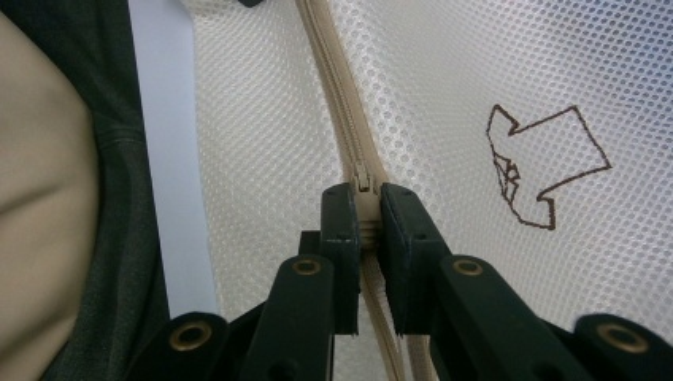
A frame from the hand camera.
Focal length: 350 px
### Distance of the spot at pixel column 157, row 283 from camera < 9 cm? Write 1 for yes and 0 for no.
0

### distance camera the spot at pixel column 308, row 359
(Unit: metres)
Around 0.047 m

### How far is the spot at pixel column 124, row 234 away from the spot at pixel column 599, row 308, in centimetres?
Around 26.5 cm

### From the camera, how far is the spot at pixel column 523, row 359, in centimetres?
Around 4.8 cm

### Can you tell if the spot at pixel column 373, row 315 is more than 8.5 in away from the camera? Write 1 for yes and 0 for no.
0

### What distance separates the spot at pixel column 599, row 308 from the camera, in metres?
Around 0.145 m

